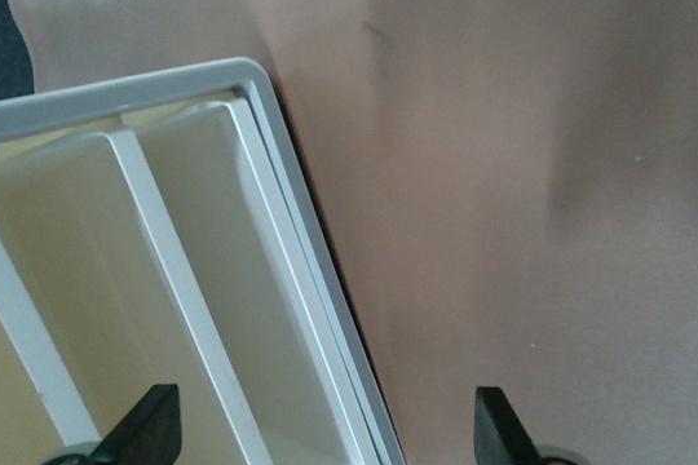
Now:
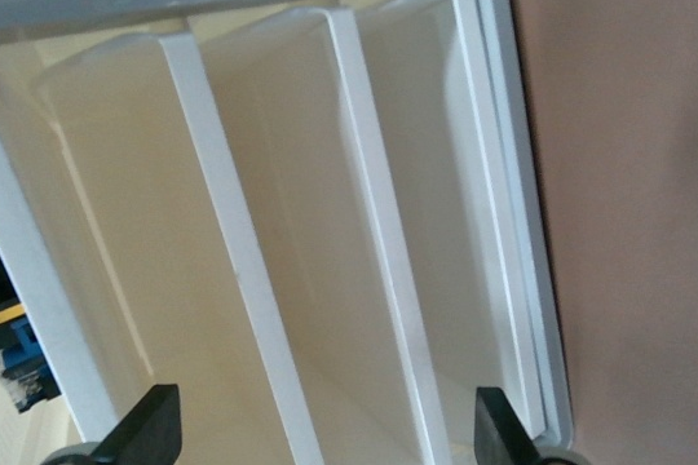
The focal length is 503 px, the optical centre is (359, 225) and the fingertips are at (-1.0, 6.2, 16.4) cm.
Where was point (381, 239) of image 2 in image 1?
[191, 329]
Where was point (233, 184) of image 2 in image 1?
[25, 306]
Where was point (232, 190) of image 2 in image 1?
[25, 313]
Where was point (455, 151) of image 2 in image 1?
[259, 239]
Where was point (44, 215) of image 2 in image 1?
out of view
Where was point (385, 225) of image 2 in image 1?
[194, 316]
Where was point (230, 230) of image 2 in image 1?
[29, 354]
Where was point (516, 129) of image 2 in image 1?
[306, 218]
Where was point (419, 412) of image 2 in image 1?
out of view
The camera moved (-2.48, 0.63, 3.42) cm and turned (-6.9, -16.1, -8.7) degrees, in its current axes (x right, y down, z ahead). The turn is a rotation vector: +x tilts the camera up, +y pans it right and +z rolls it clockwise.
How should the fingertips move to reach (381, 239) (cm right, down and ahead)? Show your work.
Same point in image 1: (191, 329)
Lens distortion: small
Corrected for the turn = (191, 329) rotated by (6.9, 16.1, 8.7) degrees = (331, 249)
Disparity in x = 331 - 381 = -50 px
Pixels from centre = 331 - 359 = -28 px
Depth = (focal length * move right - pixels from centre * move ahead) / disparity = (503 * (-2.48) - (-28) * 3.42) / (-50) = (-1247.44 - (-95.76)) / (-50) = -1151.68 / (-50) = 23.0 cm
Right of the camera = (x - centre x) * depth / focal length = (381 - 359) * 23.0 / 503 = 1.0 cm
Down from the camera = (y - centre y) * depth / focal length = (239 - 225) * 23.0 / 503 = 0.6 cm
Offset = (right, down, depth) - fingertips = (1.0, 0.6, 23.0) - (-1.0, 6.2, 16.4) = (2.0, -5.6, 6.6) cm
Would the fingertips close on that exact spot? no
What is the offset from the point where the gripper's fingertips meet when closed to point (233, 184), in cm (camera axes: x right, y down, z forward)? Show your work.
Same point in image 1: (25, 306)
Lens distortion: small, but the point shifts too little to triangulate reliably
Depth ~ 18.5 cm
Right of the camera = (x - centre x) * depth / focal length = (233 - 359) * 18.5 / 503 = -4.6 cm
Down from the camera = (y - centre y) * depth / focal length = (184 - 225) * 18.5 / 503 = -1.5 cm
Offset = (right, down, depth) - fingertips = (-4.6, -1.5, 18.5) - (-1.0, 6.2, 16.4) = (-3.6, -7.7, 2.1) cm
Would the fingertips close on that exact spot? no
